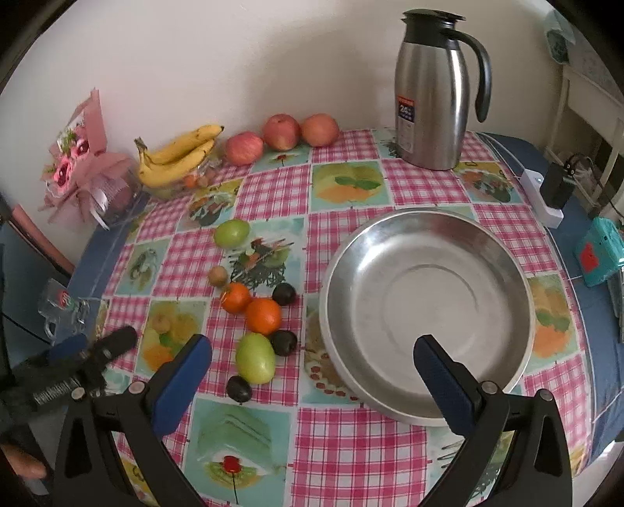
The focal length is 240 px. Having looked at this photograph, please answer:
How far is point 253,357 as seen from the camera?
20.6cm

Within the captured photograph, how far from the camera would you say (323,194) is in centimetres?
35.2

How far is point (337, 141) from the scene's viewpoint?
0.437m

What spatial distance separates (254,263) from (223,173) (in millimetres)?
271

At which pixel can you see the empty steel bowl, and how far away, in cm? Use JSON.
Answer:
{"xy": [425, 312], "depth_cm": 23.3}

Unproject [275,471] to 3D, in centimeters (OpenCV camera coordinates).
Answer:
(-3.5, 19.7, 16.8)

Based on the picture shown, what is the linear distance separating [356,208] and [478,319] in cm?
21.7

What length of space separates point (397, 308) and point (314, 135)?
35.0 cm

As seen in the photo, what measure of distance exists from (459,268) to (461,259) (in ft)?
0.043

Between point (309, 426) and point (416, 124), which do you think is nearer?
point (309, 426)

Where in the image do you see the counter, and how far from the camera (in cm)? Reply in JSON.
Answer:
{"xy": [351, 436], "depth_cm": 18.1}

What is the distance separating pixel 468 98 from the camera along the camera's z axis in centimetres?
23.7

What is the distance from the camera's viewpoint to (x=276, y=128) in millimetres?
411

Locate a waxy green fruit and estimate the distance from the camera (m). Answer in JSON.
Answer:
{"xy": [256, 358], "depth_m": 0.206}

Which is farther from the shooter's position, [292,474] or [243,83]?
[243,83]

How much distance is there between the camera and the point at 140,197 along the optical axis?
1.702 feet

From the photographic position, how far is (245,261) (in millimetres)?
318

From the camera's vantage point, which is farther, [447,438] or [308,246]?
[308,246]

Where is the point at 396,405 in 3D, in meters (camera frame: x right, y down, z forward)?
(0.073, 0.116, 0.171)

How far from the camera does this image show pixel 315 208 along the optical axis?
13.42 inches
